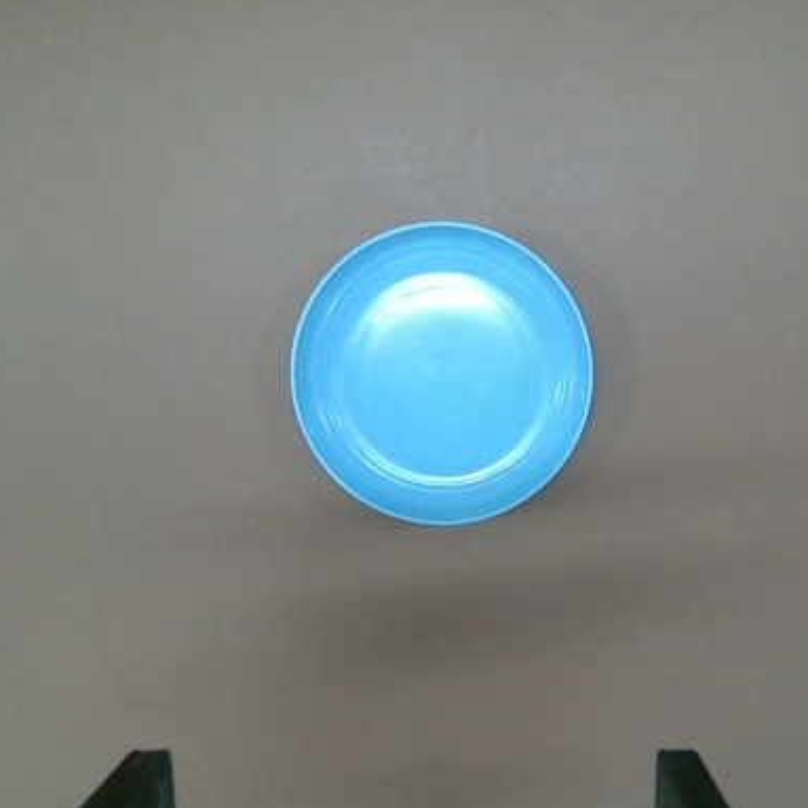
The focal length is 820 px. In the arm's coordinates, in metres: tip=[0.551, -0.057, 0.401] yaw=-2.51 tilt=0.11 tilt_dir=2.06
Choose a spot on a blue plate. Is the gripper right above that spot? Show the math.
Blue plate: pixel (441, 344)
Where the gripper would land: (462, 433)
Error right in the image ≈ -0.012 m
Error up in the image ≈ 0.060 m
Image right, in the arm's axes = (cos(yaw), sin(yaw)) = (cos(-2.51), sin(-2.51)) = (-0.807, -0.590)
Image up, in the arm's axes = (-sin(yaw), cos(yaw)) = (0.590, -0.807)
Move = error right × image right + error up × image up = -0.012 × (-0.807, -0.590) + 0.060 × (0.590, -0.807) = (0.045, -0.041) m
New position = tip + move = (0.551, -0.057) + (0.045, -0.041) = (0.596, -0.098) m
Distance to move = √(0.045² + (-0.041)²) = 0.061 m
Lined up (within 0.02 m)? 0.061 ≥ 0.02, so no
